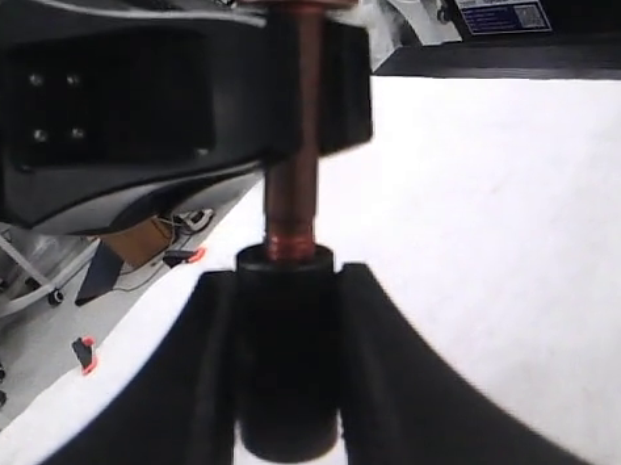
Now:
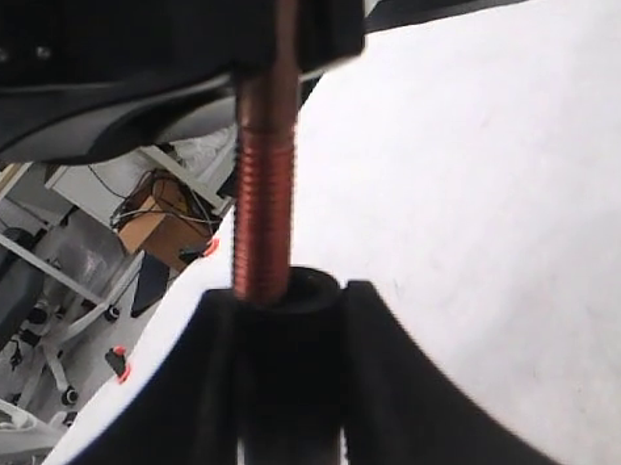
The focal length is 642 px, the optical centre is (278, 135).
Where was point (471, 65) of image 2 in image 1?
[489, 129]
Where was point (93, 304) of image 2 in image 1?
[38, 284]
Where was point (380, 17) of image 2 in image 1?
[398, 64]
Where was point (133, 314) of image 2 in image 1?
[77, 302]
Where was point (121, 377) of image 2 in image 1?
[86, 369]
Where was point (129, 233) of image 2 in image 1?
hidden
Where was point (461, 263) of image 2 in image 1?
[459, 320]
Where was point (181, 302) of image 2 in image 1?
[159, 304]
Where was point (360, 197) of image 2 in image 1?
[361, 236]
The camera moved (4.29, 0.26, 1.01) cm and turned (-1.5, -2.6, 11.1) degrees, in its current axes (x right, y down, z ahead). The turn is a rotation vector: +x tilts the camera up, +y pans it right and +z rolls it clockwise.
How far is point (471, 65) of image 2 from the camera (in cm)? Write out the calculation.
Same point in image 1: (489, 129)
Lens distortion: small
With the camera's turn undone = (489, 129) rotated by (1.5, 2.6, -11.1) degrees = (515, 68)
Shift in x = 515 − 471 = 44 px
Pixels from centre = 515 − 278 = 237 px
Depth = (focal length × move right − pixels from centre × move ahead) / shift = (642 × 4.29 − 237 × 1.01) / 44 = (2754.18 − 239.37) / 44 = 2514.81 / 44 = 57.2 cm
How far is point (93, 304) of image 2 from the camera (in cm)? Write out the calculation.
Same point in image 1: (38, 284)
Lens distortion: small
With the camera's turn undone = (38, 284) rotated by (1.5, 2.6, -11.1) degrees = (103, 304)
Shift in x = 103 − 93 = 10 px
Pixels from centre = 103 − 278 = -175 px
Depth = (focal length × move right − pixels from centre × move ahead) / shift = (642 × 4.29 − (-175) × 1.01) / 10 = (2754.18 − (-176.75)) / 10 = 2930.93 / 10 = 293.1 cm
